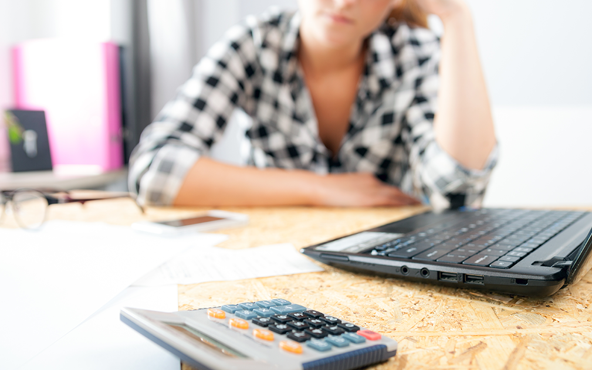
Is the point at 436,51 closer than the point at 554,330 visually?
No

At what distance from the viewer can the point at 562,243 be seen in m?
0.47

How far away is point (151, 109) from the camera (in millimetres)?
2051

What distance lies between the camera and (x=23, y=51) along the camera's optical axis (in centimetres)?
165

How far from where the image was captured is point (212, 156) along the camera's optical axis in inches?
85.0

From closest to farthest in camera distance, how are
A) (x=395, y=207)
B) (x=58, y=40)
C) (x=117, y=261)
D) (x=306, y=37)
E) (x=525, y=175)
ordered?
(x=117, y=261), (x=395, y=207), (x=306, y=37), (x=58, y=40), (x=525, y=175)

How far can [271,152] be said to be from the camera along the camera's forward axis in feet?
4.05

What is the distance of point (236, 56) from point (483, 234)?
2.68 ft

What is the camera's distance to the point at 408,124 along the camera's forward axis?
1.14 m

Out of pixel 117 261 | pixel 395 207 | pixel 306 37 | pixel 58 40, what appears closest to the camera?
pixel 117 261

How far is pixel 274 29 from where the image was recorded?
3.94 ft

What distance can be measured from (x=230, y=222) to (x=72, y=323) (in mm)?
397

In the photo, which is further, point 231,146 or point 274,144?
point 231,146

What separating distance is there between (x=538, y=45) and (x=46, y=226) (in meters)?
2.17

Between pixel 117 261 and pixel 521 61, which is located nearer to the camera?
pixel 117 261

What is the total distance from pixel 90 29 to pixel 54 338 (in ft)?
6.37

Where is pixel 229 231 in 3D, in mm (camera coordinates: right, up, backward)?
(-101, -70, -691)

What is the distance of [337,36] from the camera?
3.33 ft

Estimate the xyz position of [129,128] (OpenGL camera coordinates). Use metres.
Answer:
(-0.73, 0.25, -1.98)

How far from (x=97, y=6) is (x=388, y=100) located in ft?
4.66

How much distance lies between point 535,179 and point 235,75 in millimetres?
1538

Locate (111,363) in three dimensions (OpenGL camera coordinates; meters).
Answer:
(-0.11, -0.11, -0.27)

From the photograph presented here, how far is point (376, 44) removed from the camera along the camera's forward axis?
1.21m
